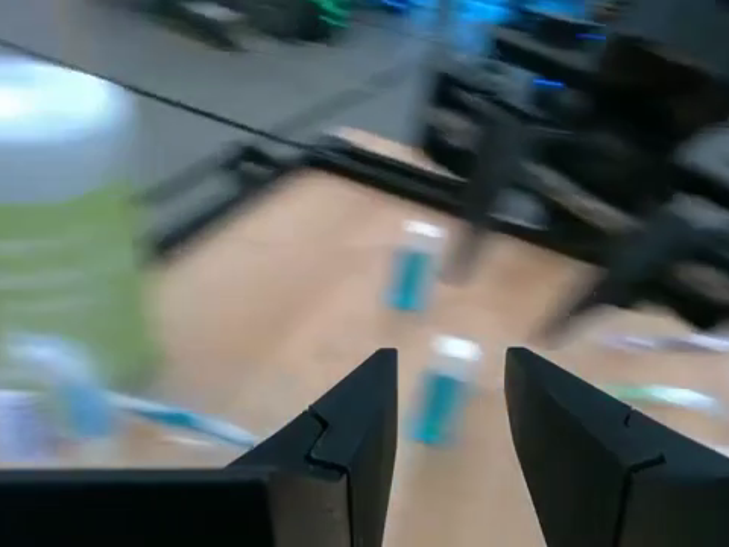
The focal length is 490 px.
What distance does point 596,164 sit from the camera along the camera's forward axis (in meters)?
0.217

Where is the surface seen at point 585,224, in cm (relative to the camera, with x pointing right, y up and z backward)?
(10.9, 2.4, -23.5)

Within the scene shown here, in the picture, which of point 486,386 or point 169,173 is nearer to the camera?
point 486,386

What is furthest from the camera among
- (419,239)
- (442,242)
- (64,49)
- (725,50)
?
(64,49)

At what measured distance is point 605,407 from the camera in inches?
2.84

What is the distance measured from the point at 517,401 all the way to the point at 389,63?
4967mm

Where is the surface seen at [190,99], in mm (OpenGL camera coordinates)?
(-1075, 1083, -3153)

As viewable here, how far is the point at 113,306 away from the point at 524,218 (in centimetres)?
50.7

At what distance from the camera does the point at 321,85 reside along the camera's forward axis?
3781 millimetres

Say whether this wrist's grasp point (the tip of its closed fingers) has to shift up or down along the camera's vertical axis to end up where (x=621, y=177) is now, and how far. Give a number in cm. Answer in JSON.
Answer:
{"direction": "up", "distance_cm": 6.4}

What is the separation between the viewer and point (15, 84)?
259 mm

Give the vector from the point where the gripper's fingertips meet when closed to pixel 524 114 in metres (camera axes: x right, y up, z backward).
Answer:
(0.054, 0.092, -0.110)

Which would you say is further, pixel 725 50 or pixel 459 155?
pixel 459 155

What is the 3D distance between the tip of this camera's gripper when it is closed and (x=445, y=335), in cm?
37.1

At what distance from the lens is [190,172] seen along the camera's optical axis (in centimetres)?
243.6

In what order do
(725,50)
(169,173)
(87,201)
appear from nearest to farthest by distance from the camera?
(725,50) → (87,201) → (169,173)

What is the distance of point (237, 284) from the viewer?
19.31 inches

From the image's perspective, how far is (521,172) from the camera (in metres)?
0.213

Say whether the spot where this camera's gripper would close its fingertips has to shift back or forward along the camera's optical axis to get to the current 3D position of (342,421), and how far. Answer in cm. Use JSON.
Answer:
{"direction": "back", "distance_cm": 3.7}

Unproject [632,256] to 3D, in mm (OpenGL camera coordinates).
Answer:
(108, 7, -190)

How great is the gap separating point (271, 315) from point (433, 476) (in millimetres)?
207

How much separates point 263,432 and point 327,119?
309.7 cm

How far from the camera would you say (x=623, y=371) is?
46.2 centimetres

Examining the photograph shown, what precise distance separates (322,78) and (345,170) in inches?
138.67

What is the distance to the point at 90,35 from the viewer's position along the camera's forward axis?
3842 millimetres

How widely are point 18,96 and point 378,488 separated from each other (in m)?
0.266

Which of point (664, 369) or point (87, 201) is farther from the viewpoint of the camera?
point (664, 369)
